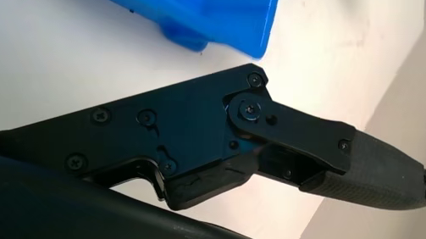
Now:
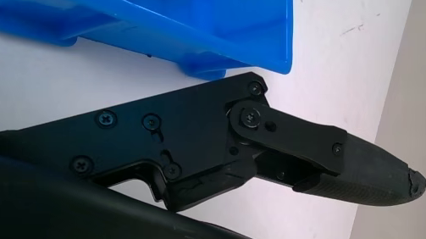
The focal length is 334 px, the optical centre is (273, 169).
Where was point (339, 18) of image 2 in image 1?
[324, 39]
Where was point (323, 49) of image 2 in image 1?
[299, 64]
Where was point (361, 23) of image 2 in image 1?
[347, 49]
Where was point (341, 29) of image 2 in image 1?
[324, 50]
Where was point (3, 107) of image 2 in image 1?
out of view
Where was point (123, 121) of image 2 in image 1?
on the gripper
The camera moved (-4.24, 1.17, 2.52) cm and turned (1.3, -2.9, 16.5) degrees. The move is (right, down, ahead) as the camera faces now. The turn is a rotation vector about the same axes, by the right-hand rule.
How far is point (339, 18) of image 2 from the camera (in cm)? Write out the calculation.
Same point in image 1: (324, 39)
Lens distortion: small
Without the rotation = (324, 39) rotated by (-1.3, 2.9, -16.5) degrees = (303, 35)
Parallax in x = 303 - 339 = -36 px
Pixels from centre = 303 - 273 = 30 px
Depth = (focal length · move right - pixels from centre · move ahead) / parallax = (334 · (-4.24) - 30 · 2.52) / (-36) = (-1416.16 - 75.6) / (-36) = -1491.76 / (-36) = 41.4 cm
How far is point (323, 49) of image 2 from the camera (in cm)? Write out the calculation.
Same point in image 1: (299, 64)
Lens distortion: small
Without the rotation = (299, 64) rotated by (-1.3, 2.9, -16.5) degrees = (286, 66)
Parallax in x = 286 - 323 = -37 px
Pixels from centre = 286 - 273 = 13 px
Depth = (focal length · move right - pixels from centre · move ahead) / parallax = (334 · (-4.24) - 13 · 2.52) / (-37) = (-1416.16 - 32.76) / (-37) = -1448.92 / (-37) = 39.2 cm
